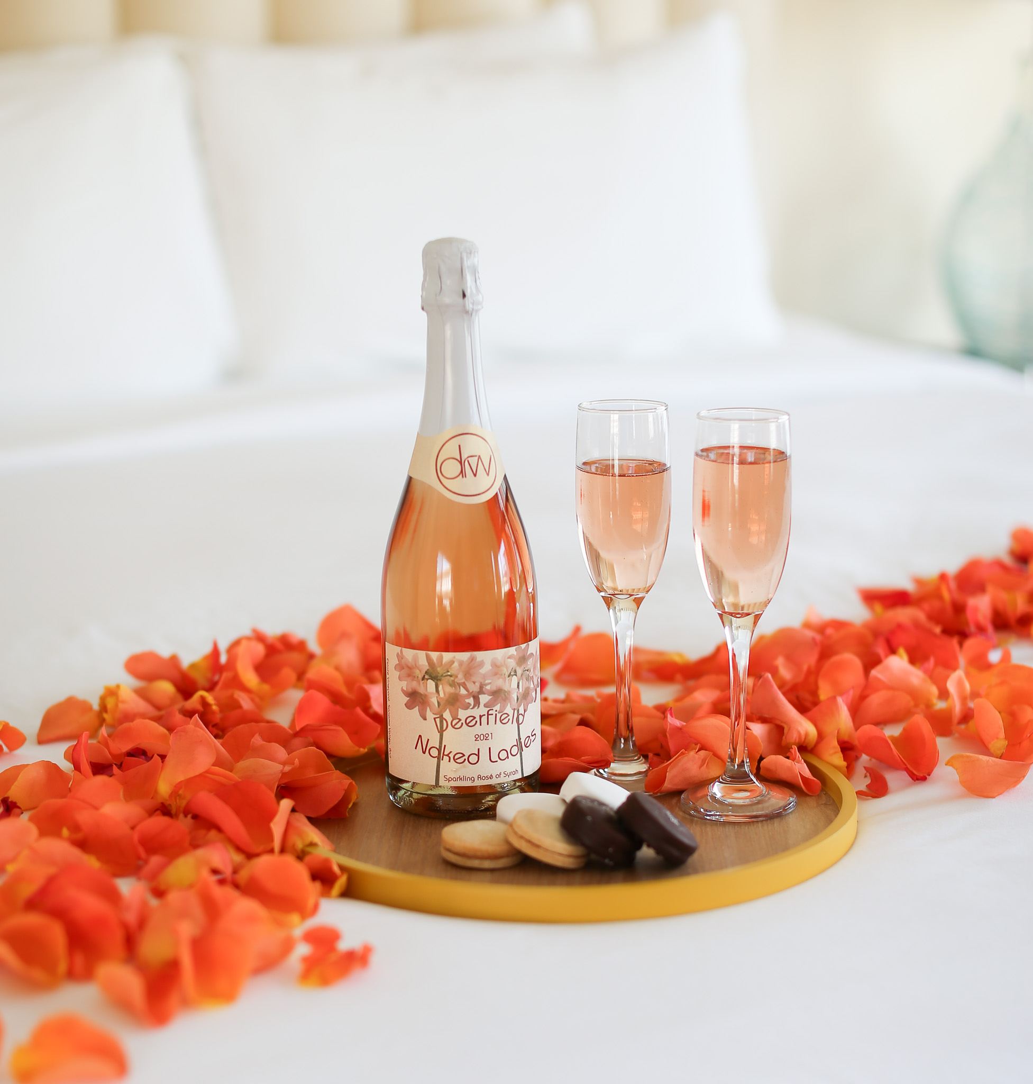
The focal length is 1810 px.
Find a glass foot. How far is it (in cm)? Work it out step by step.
Location: (738, 800)
Edges: (681, 800), (795, 800)
Size in pixels = 795 - 681 = 114 px
True size ≈ 6.2 cm
Distance from the camera = focal length · true size / size in pixels = 1810 · 6.2 / 114 = 98.4 cm
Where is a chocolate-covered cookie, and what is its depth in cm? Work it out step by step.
Location: (657, 827)
Edges: (626, 801), (691, 856)
Size in pixels = √((691 - 626)² + (856 - 801)²) = 85 px
True size ≈ 4.2 cm
Distance from the camera = focal length · true size / size in pixels = 1810 · 4.2 / 85 = 89.4 cm
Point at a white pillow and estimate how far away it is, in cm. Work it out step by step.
Location: (502, 180)
Edges: (217, 197), (753, 201)
Size in pixels = √((753 - 217)² + (201 - 197)²) = 536 px
True size ≈ 67.6 cm
Distance from the camera = focal length · true size / size in pixels = 1810 · 67.6 / 536 = 228.3 cm
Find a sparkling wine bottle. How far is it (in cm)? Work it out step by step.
Location: (459, 584)
Edges: (450, 237), (464, 814)
Size in pixels = √((464 - 450)² + (814 - 237)²) = 577 px
True size ≈ 31.9 cm
Distance from the camera = focal length · true size / size in pixels = 1810 · 31.9 / 577 = 100.1 cm
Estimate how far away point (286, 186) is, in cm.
217.2
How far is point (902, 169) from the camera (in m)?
3.203
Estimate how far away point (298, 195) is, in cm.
217.4
